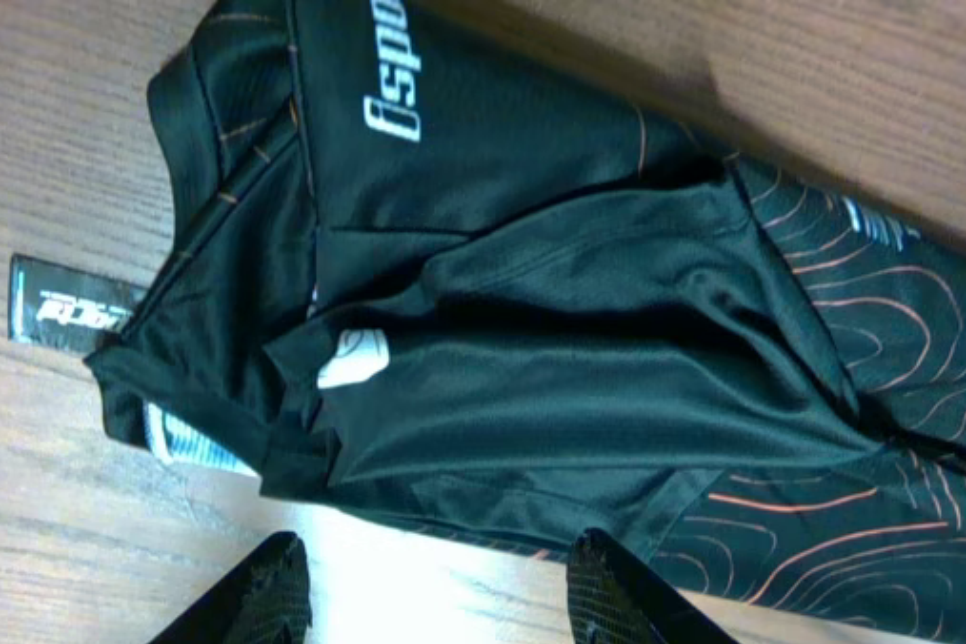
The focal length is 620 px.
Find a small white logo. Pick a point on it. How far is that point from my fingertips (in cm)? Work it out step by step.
Where the fingertips would meet: pixel (433, 563), depth ≈ 9.5 cm
Small white logo: pixel (349, 353), depth ≈ 18.3 cm
Forward = object depth - fingertip depth = 18.3 - 9.5 = 8.8 cm
Right of the fingertips ≈ -2.6 cm
Down from the fingertips ≈ -3.1 cm
Distance = √(forward² + right² + down²) = √(8.8² + (-2.6)² + (-3.1)²) = 9.7 cm
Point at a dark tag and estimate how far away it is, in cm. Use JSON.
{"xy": [65, 303], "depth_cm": 20.0}
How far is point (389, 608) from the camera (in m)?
0.277
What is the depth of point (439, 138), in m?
0.160
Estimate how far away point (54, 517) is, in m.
0.240
